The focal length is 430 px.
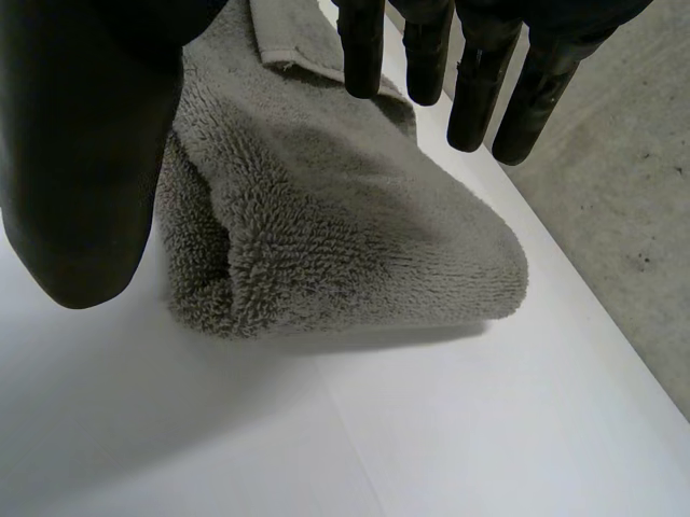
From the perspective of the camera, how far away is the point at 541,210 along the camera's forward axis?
62.9 centimetres

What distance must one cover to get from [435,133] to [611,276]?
1.020 feet

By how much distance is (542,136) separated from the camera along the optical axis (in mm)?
622

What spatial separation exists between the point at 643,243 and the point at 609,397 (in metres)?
0.24

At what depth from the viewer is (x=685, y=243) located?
0.52 metres

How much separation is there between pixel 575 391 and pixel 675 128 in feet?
1.24

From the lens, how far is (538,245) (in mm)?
557

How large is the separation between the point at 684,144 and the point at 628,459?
38.9cm

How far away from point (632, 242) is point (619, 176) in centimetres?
9.1

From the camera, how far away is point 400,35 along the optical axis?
2.468ft

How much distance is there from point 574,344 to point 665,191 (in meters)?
0.26

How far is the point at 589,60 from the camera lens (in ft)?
1.90

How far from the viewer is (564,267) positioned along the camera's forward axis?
0.57 metres

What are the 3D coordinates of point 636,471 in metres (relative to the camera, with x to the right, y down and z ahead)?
(0.257, 0.189, 0.366)

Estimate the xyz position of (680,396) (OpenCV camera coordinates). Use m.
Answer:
(0.429, 0.180, 0.532)

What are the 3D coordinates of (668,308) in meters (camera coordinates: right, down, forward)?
(0.417, 0.068, 0.535)

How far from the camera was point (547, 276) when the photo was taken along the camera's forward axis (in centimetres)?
50.7

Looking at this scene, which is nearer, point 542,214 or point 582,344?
point 582,344

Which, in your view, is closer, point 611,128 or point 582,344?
point 582,344

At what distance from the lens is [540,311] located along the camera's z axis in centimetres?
43.1

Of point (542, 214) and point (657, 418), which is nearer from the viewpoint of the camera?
point (657, 418)
